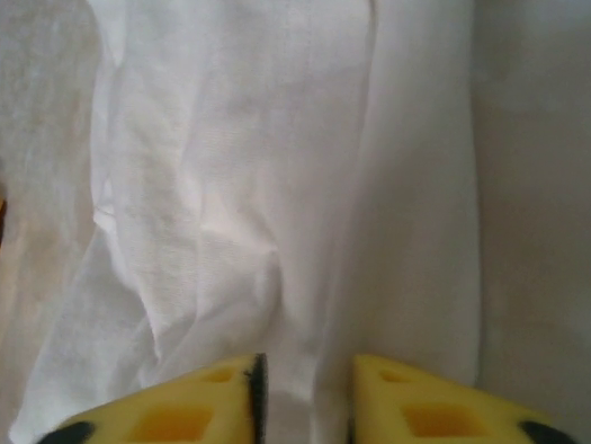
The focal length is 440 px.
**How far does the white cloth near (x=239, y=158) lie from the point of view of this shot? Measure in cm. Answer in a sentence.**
Its depth is about 12.2 centimeters.

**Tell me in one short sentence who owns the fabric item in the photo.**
The photo can't show who owns it.

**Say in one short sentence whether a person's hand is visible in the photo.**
No, there's no person's hand in view.

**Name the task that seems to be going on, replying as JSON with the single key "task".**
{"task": "handling or folding a piece of fabric"}

